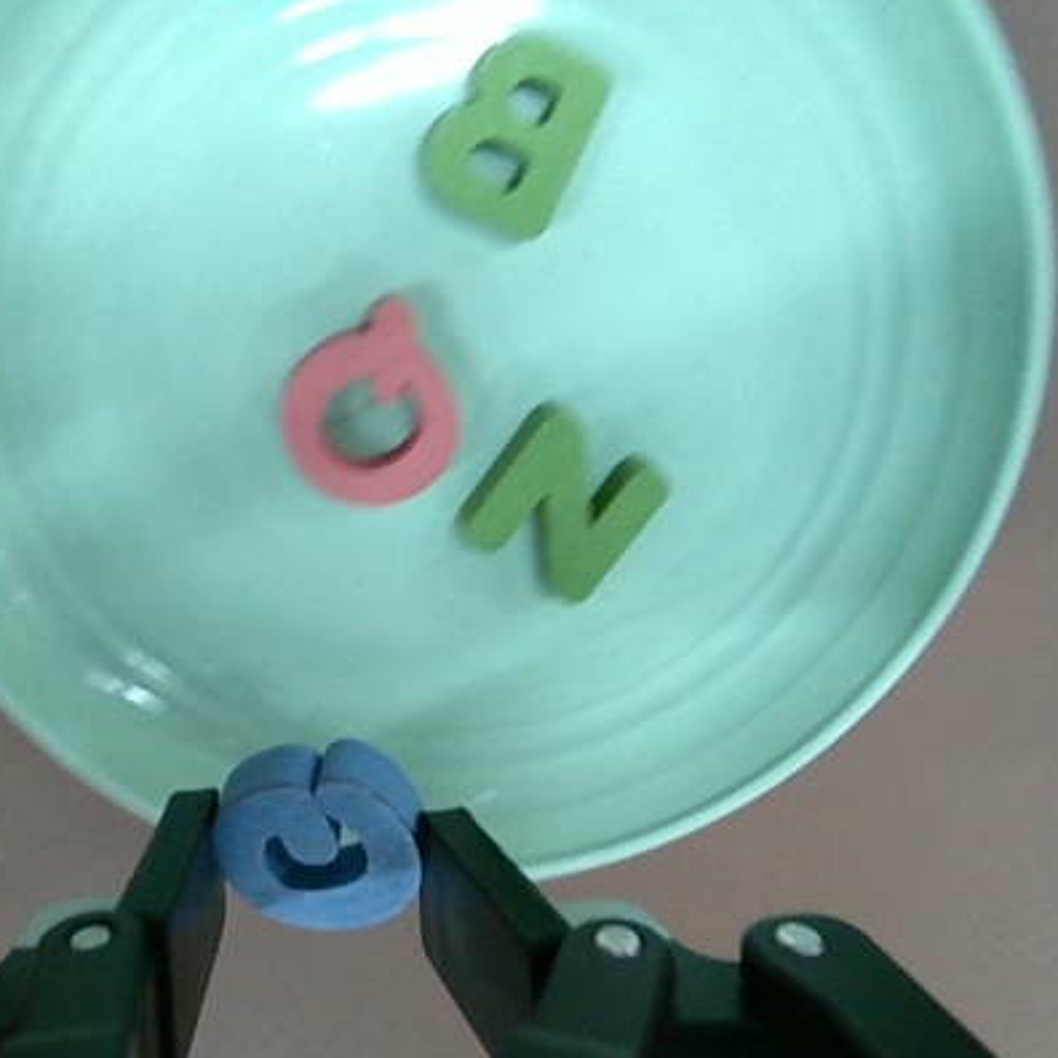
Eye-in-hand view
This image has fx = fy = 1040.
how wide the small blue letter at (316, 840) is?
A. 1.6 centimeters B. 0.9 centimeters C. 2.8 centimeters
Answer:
C
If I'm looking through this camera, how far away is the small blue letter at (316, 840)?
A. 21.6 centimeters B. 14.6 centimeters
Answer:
B
